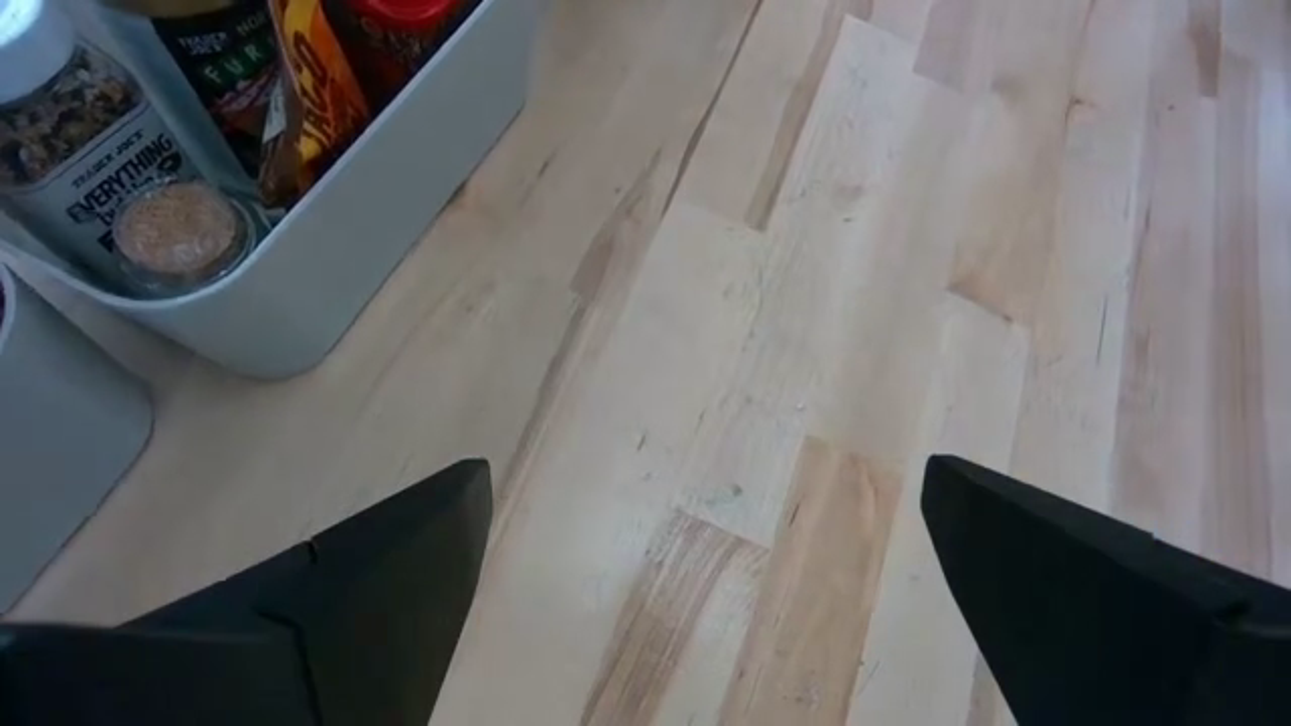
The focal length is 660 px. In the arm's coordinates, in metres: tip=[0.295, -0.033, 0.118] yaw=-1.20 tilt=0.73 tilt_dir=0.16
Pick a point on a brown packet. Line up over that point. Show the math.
Brown packet: pixel (319, 117)
Going straight down, the gripper lands at: (613, 552)
Gap right in the picture: about -0.096 m
Gap up in the picture: about 0.111 m
Picture right, in the arm's axes = (cos(yaw), sin(yaw)) = (cos(-1.20), sin(-1.20)) = (0.362, -0.932)
Picture up, in the arm's axes = (-sin(yaw), cos(yaw)) = (0.932, 0.362)
Move = gap right * picture right + gap up * picture up = -0.096 * (0.362, -0.932) + 0.111 * (0.932, 0.362) = (0.069, 0.130) m
New position = tip + move = (0.295, -0.033) + (0.069, 0.130) = (0.364, 0.097) m
Length of the move = sqrt(0.069^2 + 0.130^2) = 0.147 m
Lined up before moving (within 0.02 m)? 0.147 >= 0.02, so no
